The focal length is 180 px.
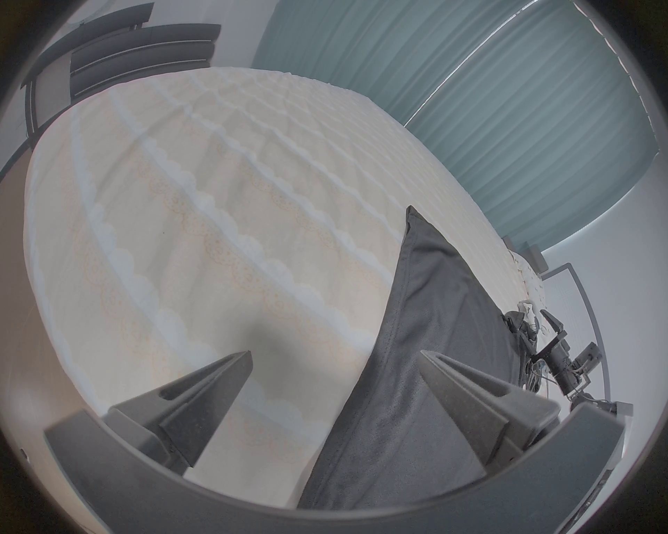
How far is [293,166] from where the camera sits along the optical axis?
19.0cm

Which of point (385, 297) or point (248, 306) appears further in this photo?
point (385, 297)

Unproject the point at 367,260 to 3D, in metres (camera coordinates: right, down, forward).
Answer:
(0.035, -0.006, 0.181)

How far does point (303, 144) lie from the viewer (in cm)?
22.4

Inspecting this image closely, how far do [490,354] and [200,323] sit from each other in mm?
410

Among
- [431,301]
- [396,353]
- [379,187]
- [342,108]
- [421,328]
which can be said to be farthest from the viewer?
[342,108]

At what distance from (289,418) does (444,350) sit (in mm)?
172

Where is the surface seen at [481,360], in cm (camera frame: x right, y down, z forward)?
(23.3, 14.7, 21.4)

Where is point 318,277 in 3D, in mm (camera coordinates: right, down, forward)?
(-12, 9, 145)

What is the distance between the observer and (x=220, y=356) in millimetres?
88

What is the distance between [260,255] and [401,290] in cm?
14.2

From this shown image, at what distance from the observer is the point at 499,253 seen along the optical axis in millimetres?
687

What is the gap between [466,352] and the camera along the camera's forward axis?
0.198 metres

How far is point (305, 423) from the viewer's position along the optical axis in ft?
0.301

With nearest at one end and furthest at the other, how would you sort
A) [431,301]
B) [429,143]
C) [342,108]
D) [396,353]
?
[396,353], [431,301], [342,108], [429,143]

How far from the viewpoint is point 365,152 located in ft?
1.026

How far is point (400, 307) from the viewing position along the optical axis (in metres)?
0.170

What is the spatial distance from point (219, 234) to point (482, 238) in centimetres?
80.0

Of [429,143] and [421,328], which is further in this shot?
[429,143]

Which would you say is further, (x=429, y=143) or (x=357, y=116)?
(x=429, y=143)

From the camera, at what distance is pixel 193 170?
0.124 meters

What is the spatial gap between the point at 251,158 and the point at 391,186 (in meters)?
0.232

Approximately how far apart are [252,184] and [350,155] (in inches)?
7.77
